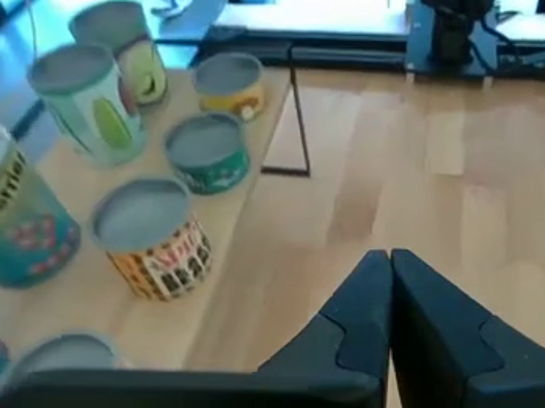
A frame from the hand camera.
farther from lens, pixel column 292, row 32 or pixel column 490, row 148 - pixel column 292, row 32
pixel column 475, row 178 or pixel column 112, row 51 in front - pixel column 112, row 51
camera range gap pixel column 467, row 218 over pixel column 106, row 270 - 14.9 centimetres
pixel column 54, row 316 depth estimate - 36.6 centimetres
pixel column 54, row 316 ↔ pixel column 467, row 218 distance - 39.9 centimetres
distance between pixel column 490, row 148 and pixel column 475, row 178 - 5.5 centimetres
